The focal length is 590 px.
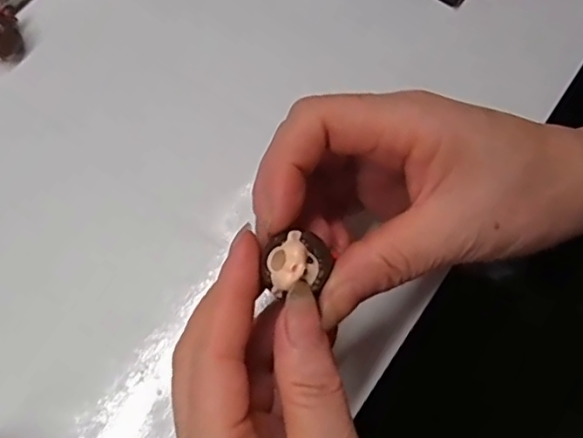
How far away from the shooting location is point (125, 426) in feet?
0.823

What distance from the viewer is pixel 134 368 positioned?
25.9 centimetres

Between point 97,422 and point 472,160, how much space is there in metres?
0.185

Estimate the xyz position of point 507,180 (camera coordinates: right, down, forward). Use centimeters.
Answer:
(7.6, -1.4, 21.4)

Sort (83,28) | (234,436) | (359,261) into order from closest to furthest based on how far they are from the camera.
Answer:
(234,436), (359,261), (83,28)

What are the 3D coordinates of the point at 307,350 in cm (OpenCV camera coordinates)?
(0.5, 4.4, 20.0)

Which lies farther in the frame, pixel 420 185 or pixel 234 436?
pixel 420 185

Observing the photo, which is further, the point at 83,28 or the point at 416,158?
the point at 83,28

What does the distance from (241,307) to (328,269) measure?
0.033 meters

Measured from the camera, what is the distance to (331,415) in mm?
195

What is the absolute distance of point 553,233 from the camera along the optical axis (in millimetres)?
224

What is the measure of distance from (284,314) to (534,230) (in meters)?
0.097

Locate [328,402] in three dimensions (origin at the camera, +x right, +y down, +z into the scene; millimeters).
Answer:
(12, 60, 196)

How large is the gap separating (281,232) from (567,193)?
105 mm

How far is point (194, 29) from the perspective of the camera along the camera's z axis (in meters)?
0.345

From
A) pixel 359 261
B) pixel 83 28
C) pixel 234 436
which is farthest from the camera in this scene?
pixel 83 28

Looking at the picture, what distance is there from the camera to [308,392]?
0.640 ft

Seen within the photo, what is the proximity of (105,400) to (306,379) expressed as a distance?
0.106m

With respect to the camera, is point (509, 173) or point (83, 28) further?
point (83, 28)

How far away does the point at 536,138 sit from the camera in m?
0.222

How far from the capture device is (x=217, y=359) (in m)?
0.196

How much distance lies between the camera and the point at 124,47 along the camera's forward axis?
1.119ft

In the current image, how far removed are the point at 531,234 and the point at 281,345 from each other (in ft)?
0.326
